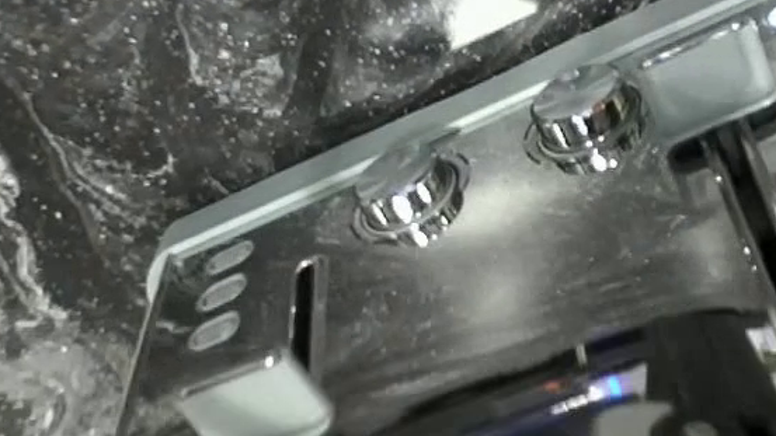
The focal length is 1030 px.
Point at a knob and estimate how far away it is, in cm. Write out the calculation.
Pixel: (414, 181)
Edge pixels: (355, 187), (461, 199)
Size in the image = √((461 - 355)² + (199 - 187)²) = 107 px
Physical size ≈ 2.9 cm
Depth = focal length × physical size / size in the image = 1030 × 2.9 / 107 = 27.9 cm
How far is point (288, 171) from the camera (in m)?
0.327
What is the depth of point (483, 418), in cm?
22.6
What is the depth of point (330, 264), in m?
0.281
